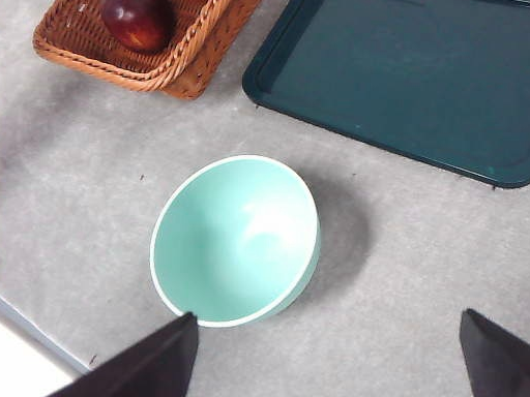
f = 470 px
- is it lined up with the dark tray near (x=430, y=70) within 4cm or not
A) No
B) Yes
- A
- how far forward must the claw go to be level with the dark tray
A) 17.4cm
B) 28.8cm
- B
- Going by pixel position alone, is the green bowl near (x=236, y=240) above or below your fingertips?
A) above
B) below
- A
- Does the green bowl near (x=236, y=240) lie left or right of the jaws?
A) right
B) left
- B
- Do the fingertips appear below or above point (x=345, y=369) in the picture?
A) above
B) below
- A
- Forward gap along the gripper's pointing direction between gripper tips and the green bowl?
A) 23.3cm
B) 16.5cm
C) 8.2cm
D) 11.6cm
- A
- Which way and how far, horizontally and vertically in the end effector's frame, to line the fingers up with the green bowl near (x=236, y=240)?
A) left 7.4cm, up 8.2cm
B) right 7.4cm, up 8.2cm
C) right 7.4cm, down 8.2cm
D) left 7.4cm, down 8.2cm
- D
